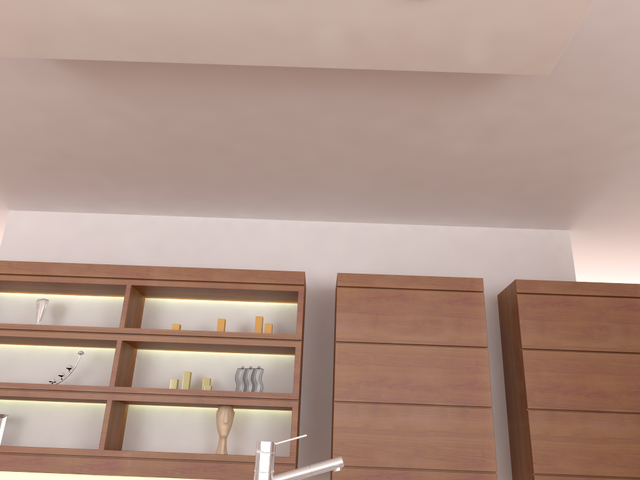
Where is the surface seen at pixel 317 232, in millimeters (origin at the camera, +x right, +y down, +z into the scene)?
(-20, -51, 3922)

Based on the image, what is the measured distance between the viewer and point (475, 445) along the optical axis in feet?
10.1

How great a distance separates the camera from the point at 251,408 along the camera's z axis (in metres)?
3.34

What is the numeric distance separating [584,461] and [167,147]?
287cm

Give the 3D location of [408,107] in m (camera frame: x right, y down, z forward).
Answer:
(0.42, -0.63, 2.63)

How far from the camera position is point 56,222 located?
155 inches

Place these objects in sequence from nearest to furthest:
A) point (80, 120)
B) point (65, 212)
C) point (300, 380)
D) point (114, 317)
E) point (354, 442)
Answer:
point (80, 120) → point (354, 442) → point (300, 380) → point (114, 317) → point (65, 212)

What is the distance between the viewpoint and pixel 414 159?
309 centimetres

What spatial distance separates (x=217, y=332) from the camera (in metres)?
3.29

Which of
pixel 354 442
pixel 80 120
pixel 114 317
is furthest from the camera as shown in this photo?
pixel 114 317

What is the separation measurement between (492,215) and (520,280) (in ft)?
1.77

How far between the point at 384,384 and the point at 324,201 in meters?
1.22

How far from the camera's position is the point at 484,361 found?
3.24m

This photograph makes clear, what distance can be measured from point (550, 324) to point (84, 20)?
9.51 ft

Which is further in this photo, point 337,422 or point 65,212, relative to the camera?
point 65,212

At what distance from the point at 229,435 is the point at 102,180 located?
1.76 meters

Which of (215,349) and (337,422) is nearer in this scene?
(337,422)

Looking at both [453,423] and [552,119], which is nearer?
[552,119]

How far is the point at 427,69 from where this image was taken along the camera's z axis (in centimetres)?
216

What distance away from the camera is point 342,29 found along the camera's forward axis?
6.46ft

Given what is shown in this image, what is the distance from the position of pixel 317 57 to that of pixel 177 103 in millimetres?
877

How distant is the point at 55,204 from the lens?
3.84 m

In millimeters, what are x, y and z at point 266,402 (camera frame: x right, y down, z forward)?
(-303, 921, 3147)
